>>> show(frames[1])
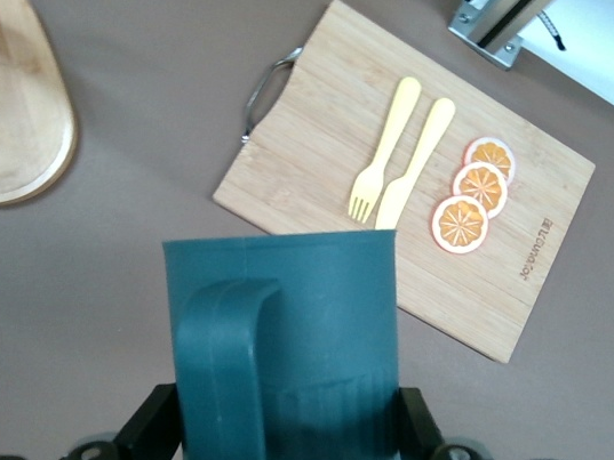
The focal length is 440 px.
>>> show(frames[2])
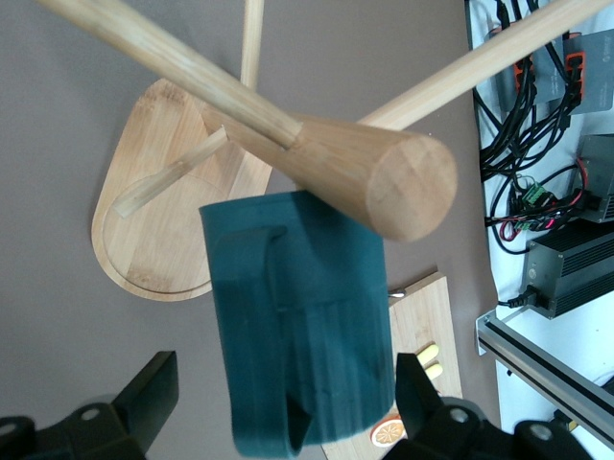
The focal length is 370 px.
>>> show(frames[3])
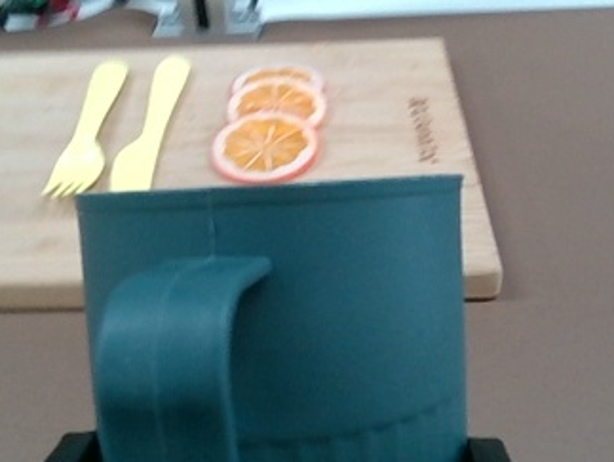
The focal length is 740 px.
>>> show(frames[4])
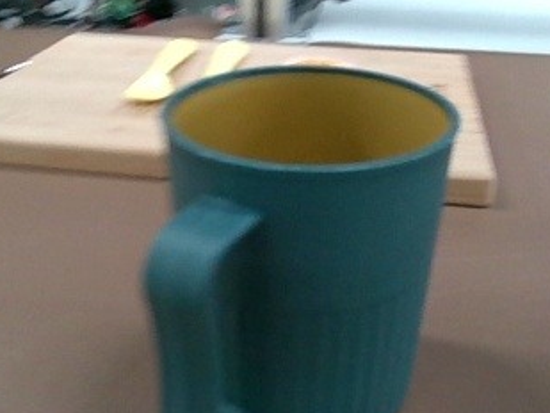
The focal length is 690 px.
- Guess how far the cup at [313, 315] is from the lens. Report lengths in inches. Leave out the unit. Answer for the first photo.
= 4.4
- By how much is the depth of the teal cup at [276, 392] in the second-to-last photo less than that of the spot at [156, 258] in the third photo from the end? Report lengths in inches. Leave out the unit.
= 9.1
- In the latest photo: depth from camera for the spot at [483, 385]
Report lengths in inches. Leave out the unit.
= 9.3
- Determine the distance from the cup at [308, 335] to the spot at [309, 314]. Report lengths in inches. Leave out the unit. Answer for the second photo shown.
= 0.3
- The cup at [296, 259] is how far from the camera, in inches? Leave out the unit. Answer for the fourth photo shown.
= 6.7
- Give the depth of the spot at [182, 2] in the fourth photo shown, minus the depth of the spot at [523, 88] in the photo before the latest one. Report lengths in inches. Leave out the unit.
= 11.2
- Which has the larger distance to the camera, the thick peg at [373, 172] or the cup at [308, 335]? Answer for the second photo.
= cup
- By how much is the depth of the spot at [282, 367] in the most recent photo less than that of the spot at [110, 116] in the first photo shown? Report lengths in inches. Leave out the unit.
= 9.1
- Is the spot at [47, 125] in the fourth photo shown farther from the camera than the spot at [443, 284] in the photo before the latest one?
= yes
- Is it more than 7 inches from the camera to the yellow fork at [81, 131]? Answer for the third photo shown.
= yes
